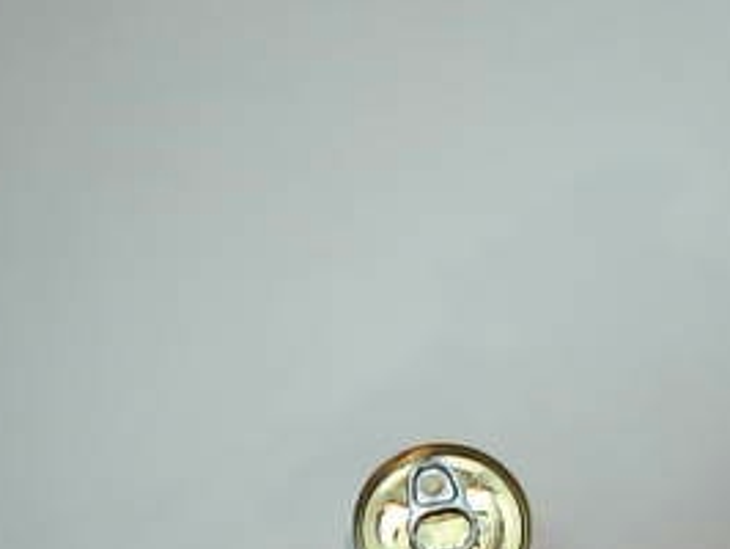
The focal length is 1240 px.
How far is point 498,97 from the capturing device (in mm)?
519

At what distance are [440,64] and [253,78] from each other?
80 millimetres

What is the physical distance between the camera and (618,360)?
443 mm

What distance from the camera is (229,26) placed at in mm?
556

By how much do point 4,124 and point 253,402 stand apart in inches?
7.09

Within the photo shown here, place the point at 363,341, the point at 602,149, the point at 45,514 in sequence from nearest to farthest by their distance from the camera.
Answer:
the point at 45,514, the point at 363,341, the point at 602,149

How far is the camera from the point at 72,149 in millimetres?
522

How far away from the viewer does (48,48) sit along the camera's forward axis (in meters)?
0.558

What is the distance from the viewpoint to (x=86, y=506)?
0.430m

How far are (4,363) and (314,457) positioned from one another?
0.125 meters

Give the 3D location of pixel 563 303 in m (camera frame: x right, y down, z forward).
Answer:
(0.074, 0.011, 0.459)

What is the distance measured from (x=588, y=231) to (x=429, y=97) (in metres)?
0.094

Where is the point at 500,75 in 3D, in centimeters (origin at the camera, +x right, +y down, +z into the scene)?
(5.7, -8.4, 52.5)

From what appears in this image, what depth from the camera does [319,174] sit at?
50.4cm

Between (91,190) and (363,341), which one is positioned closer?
(363,341)

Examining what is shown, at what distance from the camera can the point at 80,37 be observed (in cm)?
55.9

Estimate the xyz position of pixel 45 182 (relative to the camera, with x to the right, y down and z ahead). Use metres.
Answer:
(-0.131, -0.038, 0.514)

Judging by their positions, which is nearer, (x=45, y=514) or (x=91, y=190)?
(x=45, y=514)

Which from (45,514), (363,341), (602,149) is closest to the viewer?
(45,514)

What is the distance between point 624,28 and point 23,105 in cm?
25.9

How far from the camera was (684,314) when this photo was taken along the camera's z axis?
1.483ft

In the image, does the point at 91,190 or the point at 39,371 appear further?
the point at 91,190

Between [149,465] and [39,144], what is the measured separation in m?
0.163
